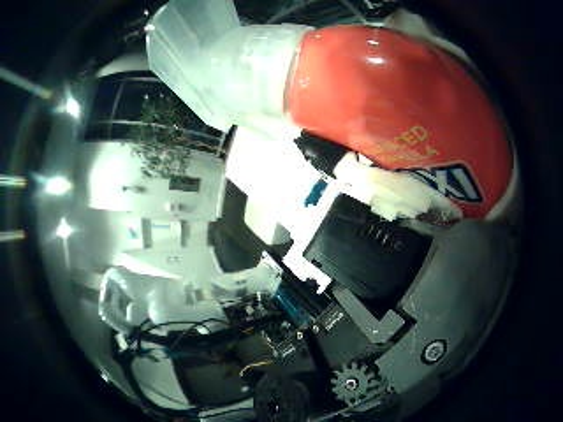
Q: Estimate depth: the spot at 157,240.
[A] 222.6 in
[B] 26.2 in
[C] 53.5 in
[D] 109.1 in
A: [D]
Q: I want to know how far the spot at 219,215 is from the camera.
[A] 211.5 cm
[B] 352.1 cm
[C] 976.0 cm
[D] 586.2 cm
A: [B]
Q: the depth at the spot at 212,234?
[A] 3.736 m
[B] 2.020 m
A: [A]
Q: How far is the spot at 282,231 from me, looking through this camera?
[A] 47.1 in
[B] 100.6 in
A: [A]
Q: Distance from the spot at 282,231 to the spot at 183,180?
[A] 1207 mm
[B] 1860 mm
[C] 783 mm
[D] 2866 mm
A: [D]
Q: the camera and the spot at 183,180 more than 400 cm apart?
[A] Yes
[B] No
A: [B]
